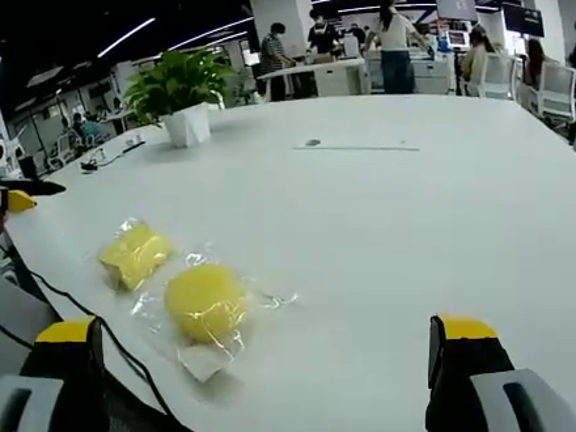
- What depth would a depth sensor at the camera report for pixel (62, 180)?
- 39.6 inches
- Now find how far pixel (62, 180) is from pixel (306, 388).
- 55.7 inches
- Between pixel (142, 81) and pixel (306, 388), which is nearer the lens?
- pixel (306, 388)
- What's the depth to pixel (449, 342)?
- 3.1 inches
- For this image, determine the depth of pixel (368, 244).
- 12.5 inches
